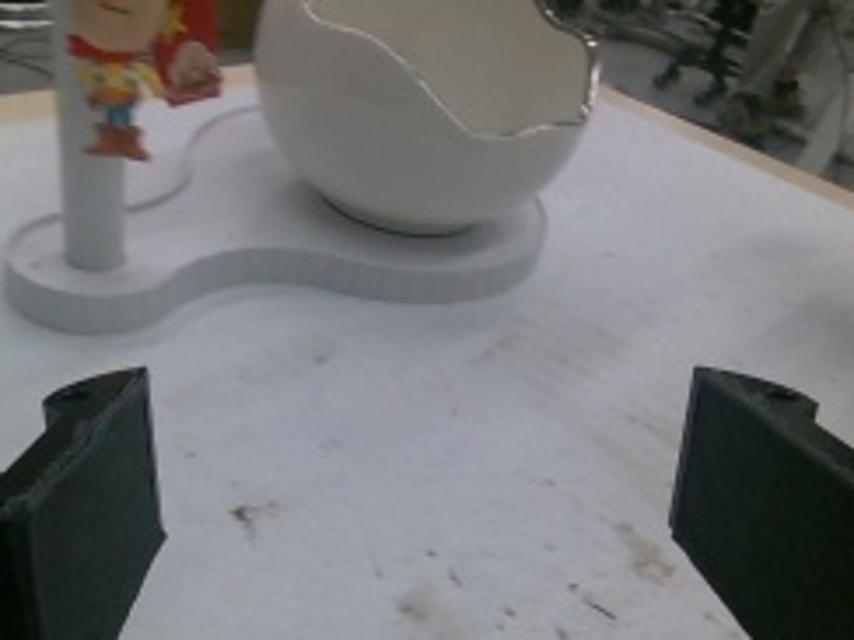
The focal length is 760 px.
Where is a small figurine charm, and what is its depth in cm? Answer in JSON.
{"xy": [141, 47], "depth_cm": 21.3}
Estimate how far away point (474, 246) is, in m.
0.324
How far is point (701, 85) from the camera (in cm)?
345.0
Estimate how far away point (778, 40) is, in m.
2.999
